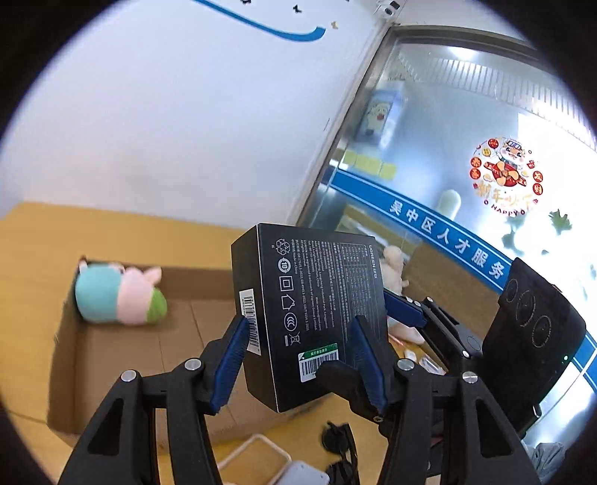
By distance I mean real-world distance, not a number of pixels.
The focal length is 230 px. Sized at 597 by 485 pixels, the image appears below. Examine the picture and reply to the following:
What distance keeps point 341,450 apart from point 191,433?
0.374 m

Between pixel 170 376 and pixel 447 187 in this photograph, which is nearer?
pixel 170 376

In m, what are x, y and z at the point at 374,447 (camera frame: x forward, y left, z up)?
(0.306, -0.140, -0.355)

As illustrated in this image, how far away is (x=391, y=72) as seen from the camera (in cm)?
81.9

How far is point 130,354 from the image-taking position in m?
0.279

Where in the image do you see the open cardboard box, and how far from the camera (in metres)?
(123,358), 0.265 metres

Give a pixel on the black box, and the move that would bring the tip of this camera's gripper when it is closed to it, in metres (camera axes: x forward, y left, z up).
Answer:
[316, 310], offset (-0.009, -0.009, 0.007)

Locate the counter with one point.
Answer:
[26, 239]

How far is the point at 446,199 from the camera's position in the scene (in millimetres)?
694

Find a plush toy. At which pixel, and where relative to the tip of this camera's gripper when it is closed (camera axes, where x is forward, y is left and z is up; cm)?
[119,293], offset (15.8, 29.4, -2.2)

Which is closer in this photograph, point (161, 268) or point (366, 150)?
point (161, 268)

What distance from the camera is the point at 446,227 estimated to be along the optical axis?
68.8 centimetres

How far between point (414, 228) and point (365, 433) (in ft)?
2.311

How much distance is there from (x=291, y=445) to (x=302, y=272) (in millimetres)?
327

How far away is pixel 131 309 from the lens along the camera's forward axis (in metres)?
0.301

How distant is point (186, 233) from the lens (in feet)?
2.467

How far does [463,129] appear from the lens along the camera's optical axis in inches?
24.18

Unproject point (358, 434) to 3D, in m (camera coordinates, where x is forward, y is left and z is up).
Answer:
(0.330, -0.111, -0.332)

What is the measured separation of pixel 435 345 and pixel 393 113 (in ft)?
3.512

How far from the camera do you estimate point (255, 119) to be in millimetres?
784
